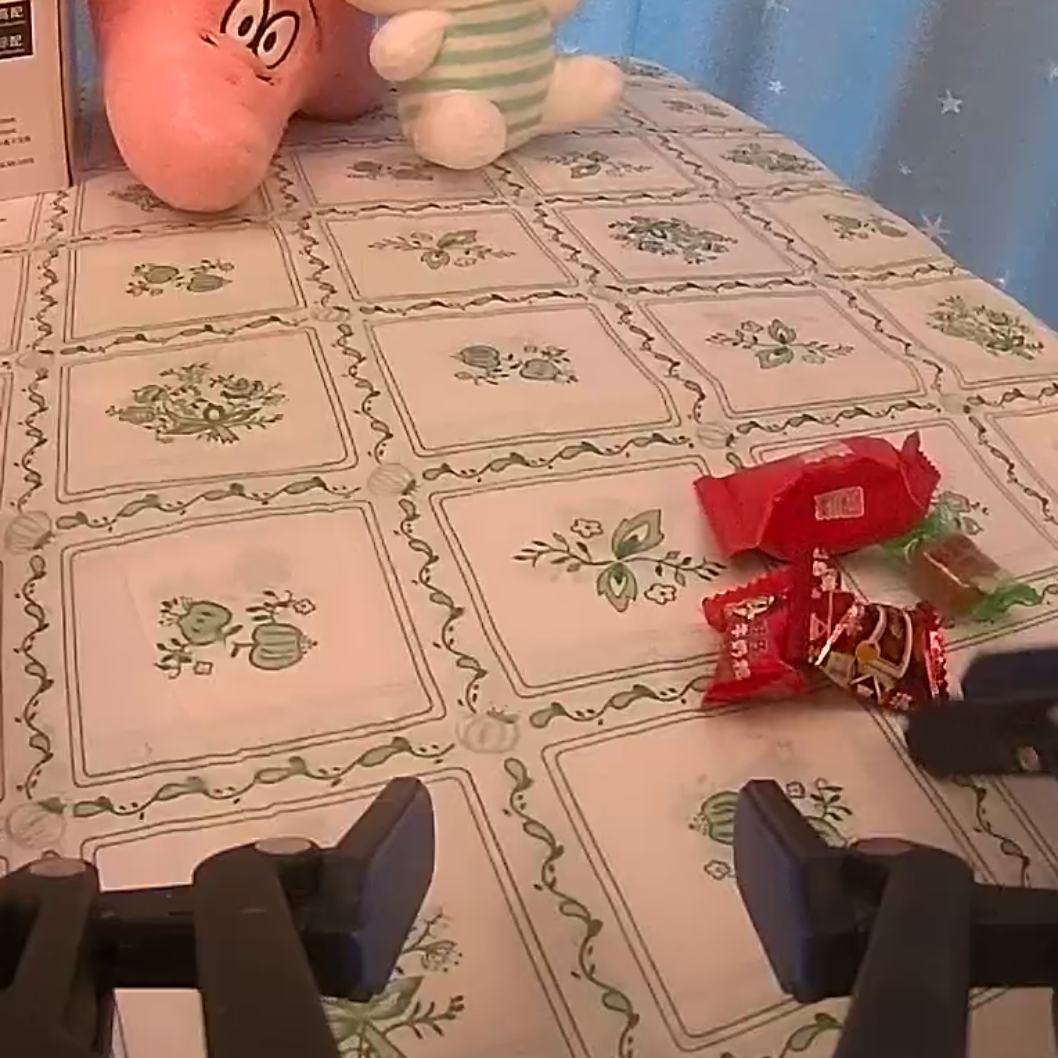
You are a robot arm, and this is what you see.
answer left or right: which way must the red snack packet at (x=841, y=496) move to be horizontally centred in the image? Left
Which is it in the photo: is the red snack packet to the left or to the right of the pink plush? Right
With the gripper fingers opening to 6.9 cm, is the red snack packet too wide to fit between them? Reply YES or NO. NO
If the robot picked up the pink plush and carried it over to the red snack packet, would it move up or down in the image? Down
